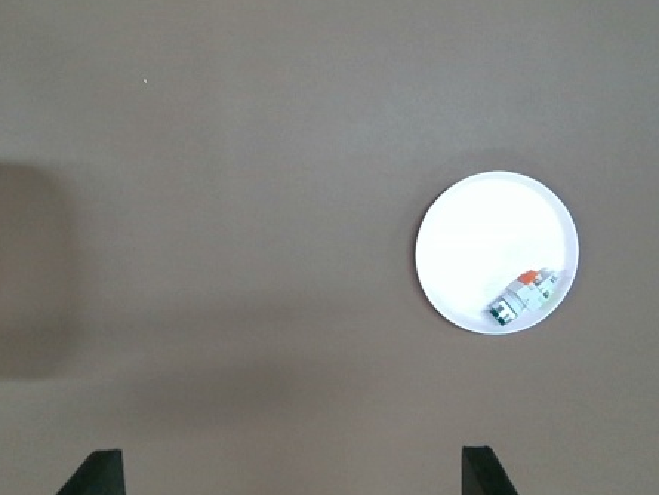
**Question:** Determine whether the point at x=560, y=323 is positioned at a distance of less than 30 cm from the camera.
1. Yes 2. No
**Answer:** 2. No

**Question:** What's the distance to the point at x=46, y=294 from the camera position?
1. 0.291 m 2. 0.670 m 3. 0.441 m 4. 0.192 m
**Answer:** 2. 0.670 m

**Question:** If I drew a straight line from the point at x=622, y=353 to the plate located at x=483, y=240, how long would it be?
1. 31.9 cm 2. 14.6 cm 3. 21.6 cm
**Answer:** 3. 21.6 cm

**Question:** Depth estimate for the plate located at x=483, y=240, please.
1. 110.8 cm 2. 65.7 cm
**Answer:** 2. 65.7 cm

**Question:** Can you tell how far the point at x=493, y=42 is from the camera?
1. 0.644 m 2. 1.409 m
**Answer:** 1. 0.644 m

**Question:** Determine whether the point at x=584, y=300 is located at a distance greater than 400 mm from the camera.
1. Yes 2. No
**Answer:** 1. Yes

